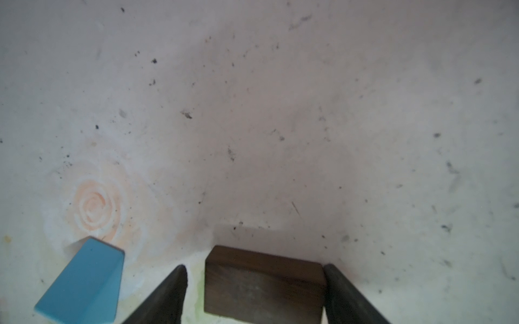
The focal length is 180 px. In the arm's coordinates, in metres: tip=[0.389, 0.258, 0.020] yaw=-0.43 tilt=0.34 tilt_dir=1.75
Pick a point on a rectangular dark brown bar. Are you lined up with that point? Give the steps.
Rectangular dark brown bar: pixel (264, 286)
Spot straight below the gripper: (252, 276)
Error right in the image ≈ 0.007 m
Error up in the image ≈ -0.002 m
Image right, in the arm's axes = (cos(yaw), sin(yaw)) = (cos(-0.43), sin(-0.43)) = (0.909, -0.417)
Image up, in the arm's axes = (-sin(yaw), cos(yaw)) = (0.417, 0.909)
Move = error right * image right + error up * image up = 0.007 * (0.909, -0.417) + (-0.002) * (0.417, 0.909) = (0.006, -0.005) m
Goal = tip + move = (0.389, 0.258) + (0.006, -0.005) = (0.395, 0.253) m
Length of the move = sqrt(0.006^2 + (-0.005)^2) = 0.008 m
Lined up (within 0.02 m)? 0.008 < 0.02, so yes
